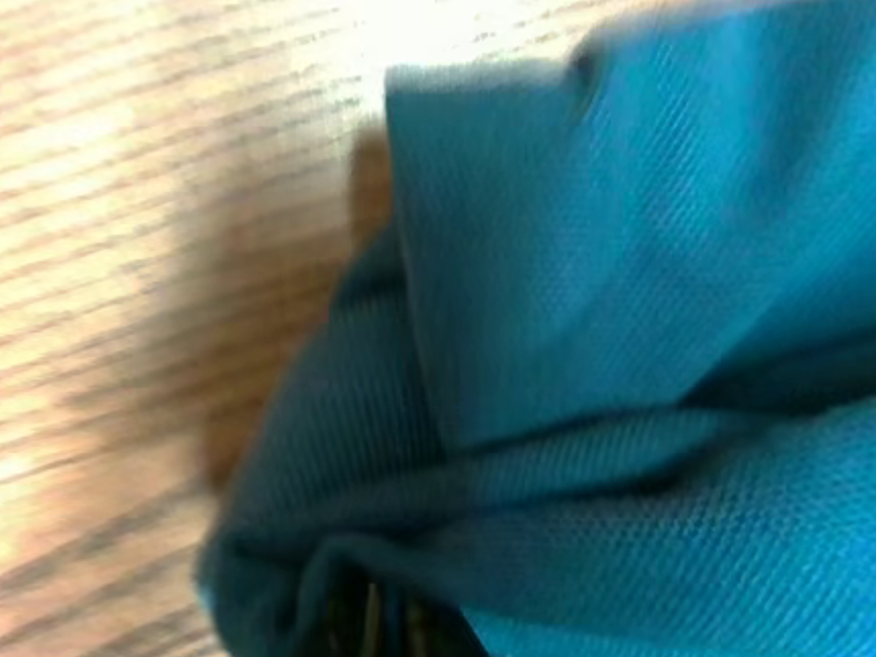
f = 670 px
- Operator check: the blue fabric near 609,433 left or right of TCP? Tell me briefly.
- To reach the blue fabric near 609,433, the hand has to go right.
